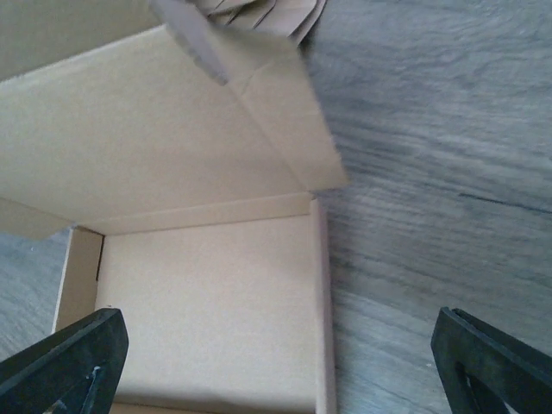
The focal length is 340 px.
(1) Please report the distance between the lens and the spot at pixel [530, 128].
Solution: 0.200 m.
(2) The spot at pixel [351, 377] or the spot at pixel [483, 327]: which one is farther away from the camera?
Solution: The spot at pixel [351, 377].
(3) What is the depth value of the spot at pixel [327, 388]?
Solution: 0.177 m.
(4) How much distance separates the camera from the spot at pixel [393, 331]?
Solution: 0.196 m.
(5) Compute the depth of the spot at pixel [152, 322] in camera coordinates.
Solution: 0.255 m.
